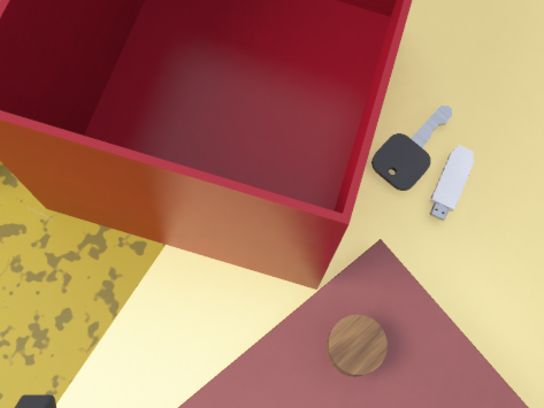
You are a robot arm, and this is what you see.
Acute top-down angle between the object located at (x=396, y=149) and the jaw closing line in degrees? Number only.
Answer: 49
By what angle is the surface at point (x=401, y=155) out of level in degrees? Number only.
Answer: 0
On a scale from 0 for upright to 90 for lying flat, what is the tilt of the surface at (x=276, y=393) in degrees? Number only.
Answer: 90
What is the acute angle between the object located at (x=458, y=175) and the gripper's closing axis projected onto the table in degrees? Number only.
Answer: 65
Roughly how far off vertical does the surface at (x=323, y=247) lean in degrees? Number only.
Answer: 0
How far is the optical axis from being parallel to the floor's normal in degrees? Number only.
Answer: 18
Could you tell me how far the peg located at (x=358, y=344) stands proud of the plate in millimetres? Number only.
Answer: 11
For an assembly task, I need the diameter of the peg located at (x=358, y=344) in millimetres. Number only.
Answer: 25
